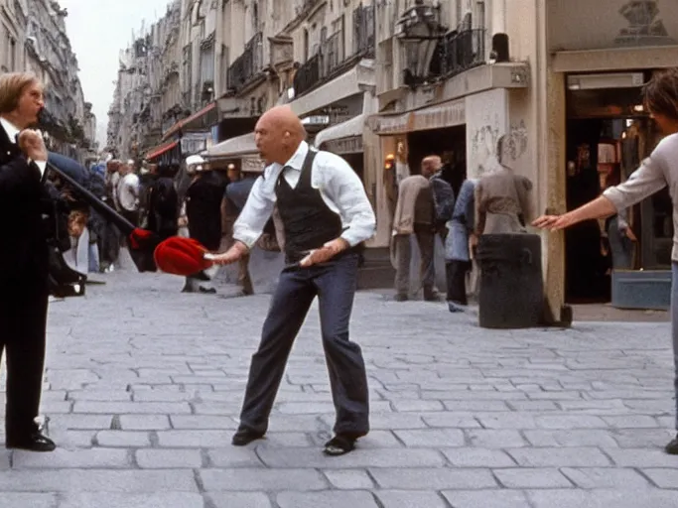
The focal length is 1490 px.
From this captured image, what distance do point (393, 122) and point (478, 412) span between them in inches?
573

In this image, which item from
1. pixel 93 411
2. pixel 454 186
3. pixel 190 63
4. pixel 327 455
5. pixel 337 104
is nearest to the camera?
pixel 327 455

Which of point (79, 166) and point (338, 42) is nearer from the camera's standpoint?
point (79, 166)

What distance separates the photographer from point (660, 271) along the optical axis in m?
16.1

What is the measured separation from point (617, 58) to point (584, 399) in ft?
29.2

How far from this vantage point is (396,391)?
29.8ft

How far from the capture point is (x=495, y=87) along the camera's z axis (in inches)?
703

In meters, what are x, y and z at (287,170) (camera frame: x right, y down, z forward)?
(-0.25, -0.40, 7.17)

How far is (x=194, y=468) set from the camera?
6.48m

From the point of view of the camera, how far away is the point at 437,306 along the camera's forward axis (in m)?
16.6

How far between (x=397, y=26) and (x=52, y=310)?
9.38 m

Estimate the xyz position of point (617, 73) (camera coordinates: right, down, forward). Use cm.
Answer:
(318, -205, 1702)

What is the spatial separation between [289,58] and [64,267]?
26925mm

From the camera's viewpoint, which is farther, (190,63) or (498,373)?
(190,63)

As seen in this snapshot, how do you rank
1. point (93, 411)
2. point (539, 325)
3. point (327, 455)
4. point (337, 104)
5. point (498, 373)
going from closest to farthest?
point (327, 455) → point (93, 411) → point (498, 373) → point (539, 325) → point (337, 104)

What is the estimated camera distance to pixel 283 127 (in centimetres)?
720

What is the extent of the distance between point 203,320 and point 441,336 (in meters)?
2.73

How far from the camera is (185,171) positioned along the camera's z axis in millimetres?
25185

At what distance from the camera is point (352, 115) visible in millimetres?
31125

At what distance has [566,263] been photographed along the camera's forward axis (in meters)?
17.9

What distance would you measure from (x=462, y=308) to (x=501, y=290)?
219 cm

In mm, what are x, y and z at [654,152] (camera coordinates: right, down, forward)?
(1477, -476, 6994)
